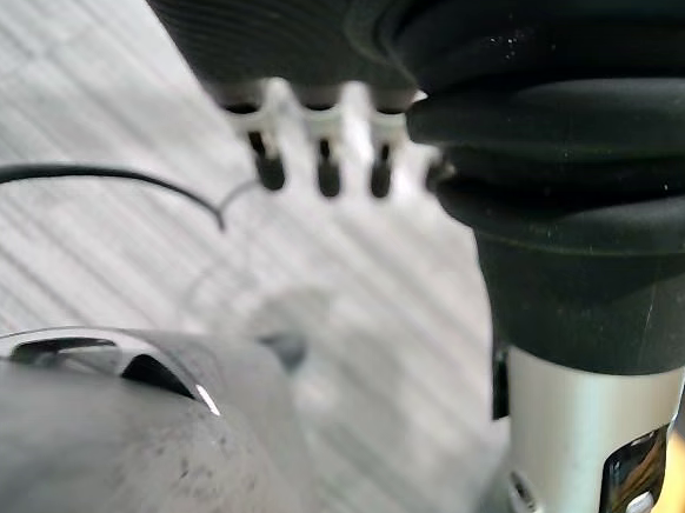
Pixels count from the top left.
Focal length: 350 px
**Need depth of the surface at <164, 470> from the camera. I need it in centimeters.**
around 12 cm

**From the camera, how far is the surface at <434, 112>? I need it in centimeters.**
around 7 cm

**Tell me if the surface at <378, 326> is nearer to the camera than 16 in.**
no

